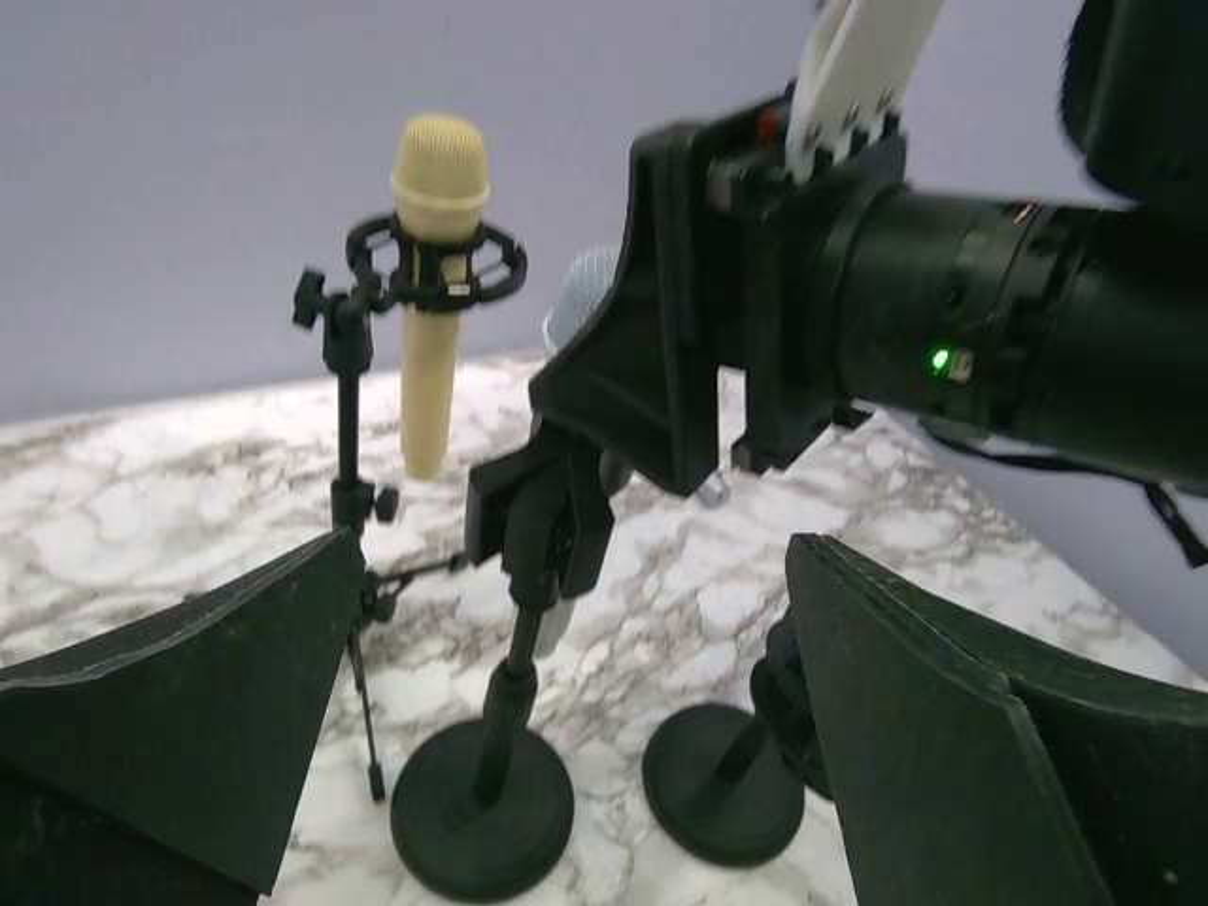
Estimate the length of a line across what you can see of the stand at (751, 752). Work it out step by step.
Real span ≈ 9.1 cm
Opposite edges: (708, 704), (803, 811)
Span in the image = √((803 - 708)² + (811 - 704)²) = 143 px
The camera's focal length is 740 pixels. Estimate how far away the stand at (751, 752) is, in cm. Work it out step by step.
Depth = focal length · real span / span in the image = 740 · 9.1 / 143 = 47.1 cm
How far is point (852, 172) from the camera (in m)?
0.18
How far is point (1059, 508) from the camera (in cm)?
78.6
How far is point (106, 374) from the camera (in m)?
0.62
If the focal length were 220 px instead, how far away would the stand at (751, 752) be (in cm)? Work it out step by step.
Depth = focal length · real span / span in the image = 220 · 9.1 / 143 = 14.0 cm
